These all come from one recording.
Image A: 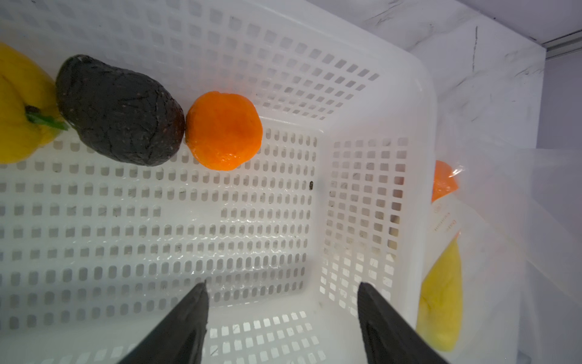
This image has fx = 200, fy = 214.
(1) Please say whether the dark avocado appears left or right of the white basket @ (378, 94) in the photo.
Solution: left
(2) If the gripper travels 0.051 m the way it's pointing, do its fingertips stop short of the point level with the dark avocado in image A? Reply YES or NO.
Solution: YES
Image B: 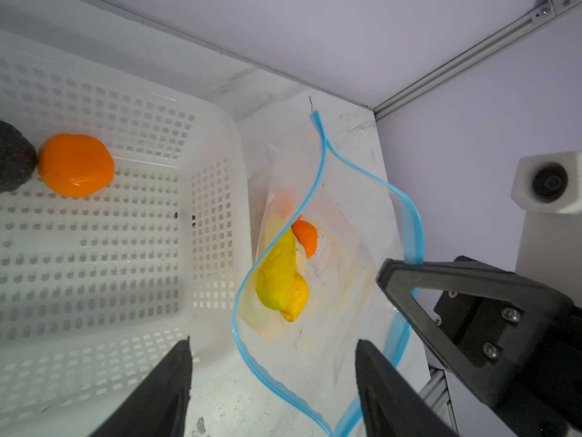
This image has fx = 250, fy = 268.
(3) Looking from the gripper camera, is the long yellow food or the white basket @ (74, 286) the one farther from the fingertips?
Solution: white basket
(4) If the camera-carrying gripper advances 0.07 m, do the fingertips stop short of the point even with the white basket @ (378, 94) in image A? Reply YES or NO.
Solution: YES
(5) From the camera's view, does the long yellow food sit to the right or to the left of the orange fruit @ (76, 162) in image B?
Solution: right
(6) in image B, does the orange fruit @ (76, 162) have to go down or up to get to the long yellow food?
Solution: down
